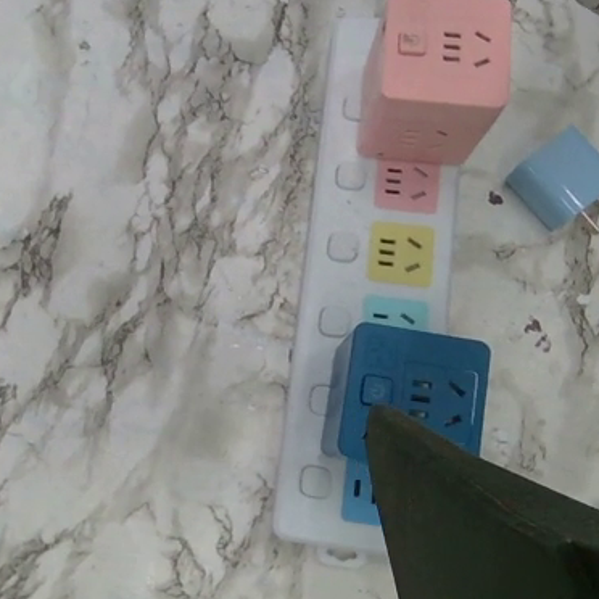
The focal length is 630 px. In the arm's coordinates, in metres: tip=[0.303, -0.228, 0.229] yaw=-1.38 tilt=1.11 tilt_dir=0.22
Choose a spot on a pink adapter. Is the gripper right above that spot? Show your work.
Pink adapter: pixel (435, 78)
Spot straight below the gripper: (221, 462)
Offset right in the picture ~ 0.106 m
Offset up in the picture ~ 0.170 m
Picture right, in the arm's axes = (cos(yaw), sin(yaw)) = (cos(-1.38), sin(-1.38)) = (0.190, -0.982)
Picture up, in the arm's axes = (-sin(yaw), cos(yaw)) = (0.982, 0.190)
Move = offset right * picture right + offset up * picture up = 0.106 * (0.190, -0.982) + 0.170 * (0.982, 0.190) = (0.187, -0.072) m
New position = tip + move = (0.303, -0.228) + (0.187, -0.072) = (0.490, -0.300) m
Distance to move = sqrt(0.187**2 + (-0.072)**2) = 0.200 m
Lined up (within 0.02 m)? 0.200 >= 0.02, so no
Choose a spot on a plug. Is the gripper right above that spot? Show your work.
Plug: pixel (564, 179)
Spot straight below the gripper: (221, 462)
Offset right in the picture ~ 0.192 m
Offset up in the picture ~ 0.150 m
Picture right, in the arm's axes = (cos(yaw), sin(yaw)) = (cos(-1.38), sin(-1.38)) = (0.190, -0.982)
Picture up, in the arm's axes = (-sin(yaw), cos(yaw)) = (0.982, 0.190)
Move = offset right * picture right + offset up * picture up = 0.192 * (0.190, -0.982) + 0.150 * (0.982, 0.190) = (0.184, -0.160) m
New position = tip + move = (0.303, -0.228) + (0.184, -0.160) = (0.487, -0.388) m
Distance to move = sqrt(0.184**2 + (-0.160)**2) = 0.244 m
Lined up (within 0.02 m)? 0.244 >= 0.02, so no
